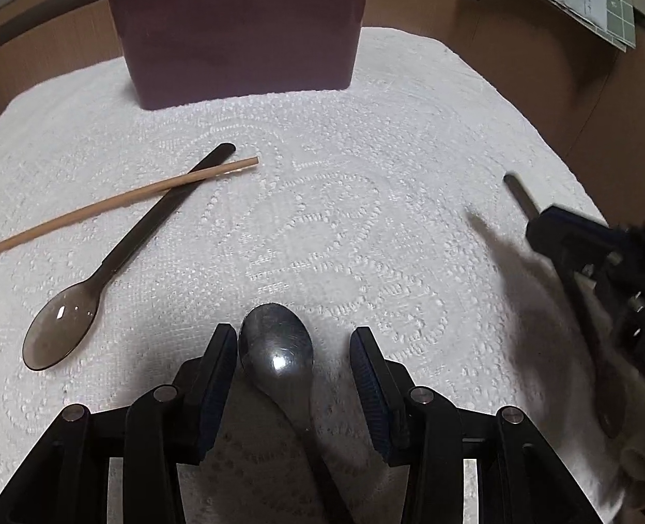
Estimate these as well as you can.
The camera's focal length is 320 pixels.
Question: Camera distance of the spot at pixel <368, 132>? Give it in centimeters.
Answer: 20.3

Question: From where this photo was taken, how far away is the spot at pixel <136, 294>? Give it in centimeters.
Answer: 12.5

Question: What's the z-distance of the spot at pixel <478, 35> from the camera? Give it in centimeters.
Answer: 36.5

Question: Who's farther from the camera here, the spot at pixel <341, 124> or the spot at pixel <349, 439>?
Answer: spot at pixel <341, 124>

